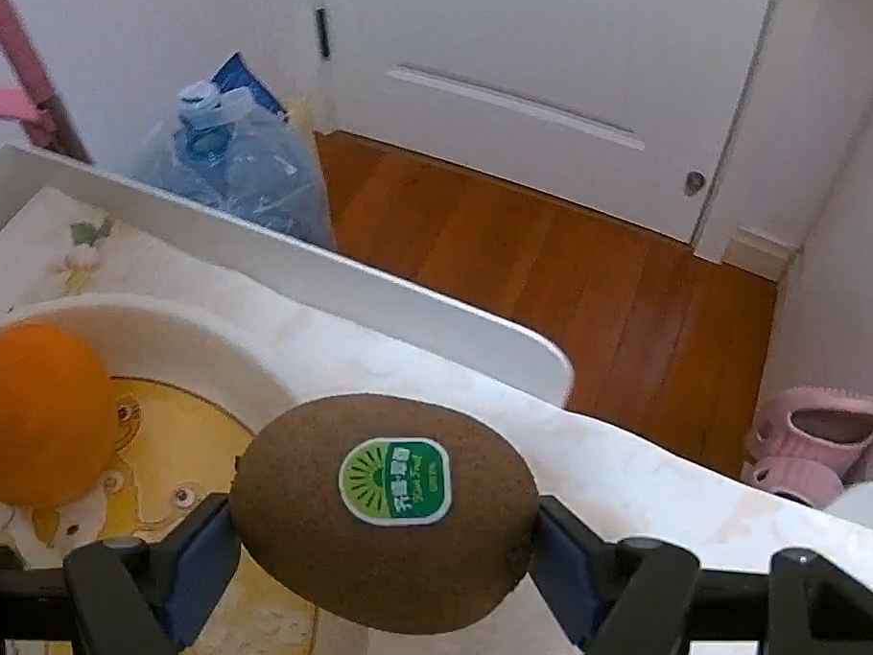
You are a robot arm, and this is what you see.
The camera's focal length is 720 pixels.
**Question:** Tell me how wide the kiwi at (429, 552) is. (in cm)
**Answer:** 6 centimeters.

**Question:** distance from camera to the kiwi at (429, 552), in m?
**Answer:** 0.12 meters.

